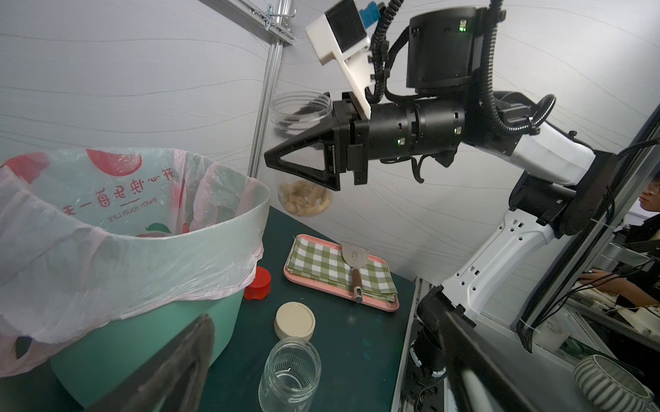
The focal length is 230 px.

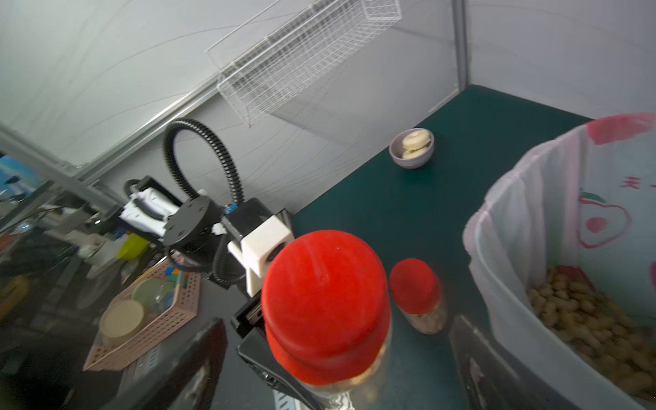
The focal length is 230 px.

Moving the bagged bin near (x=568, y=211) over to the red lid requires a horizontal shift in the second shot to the left.
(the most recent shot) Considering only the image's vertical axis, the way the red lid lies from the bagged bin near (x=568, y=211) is down.
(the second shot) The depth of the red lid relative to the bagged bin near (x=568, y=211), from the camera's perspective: closer.
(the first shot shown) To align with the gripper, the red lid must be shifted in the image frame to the right.
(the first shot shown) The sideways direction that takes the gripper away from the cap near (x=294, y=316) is right.
